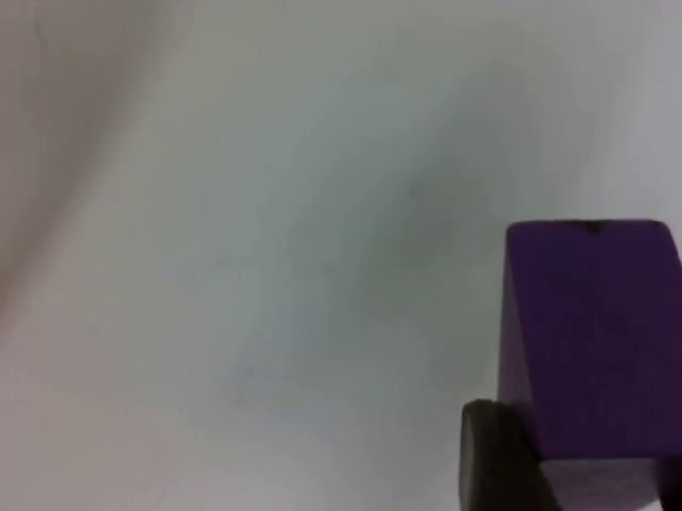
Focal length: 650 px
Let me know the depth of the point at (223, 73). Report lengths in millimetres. 343
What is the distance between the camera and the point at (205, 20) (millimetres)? 350
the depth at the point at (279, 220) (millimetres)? 327
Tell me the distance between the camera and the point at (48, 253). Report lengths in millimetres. 315
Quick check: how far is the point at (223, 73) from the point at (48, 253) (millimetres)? 127
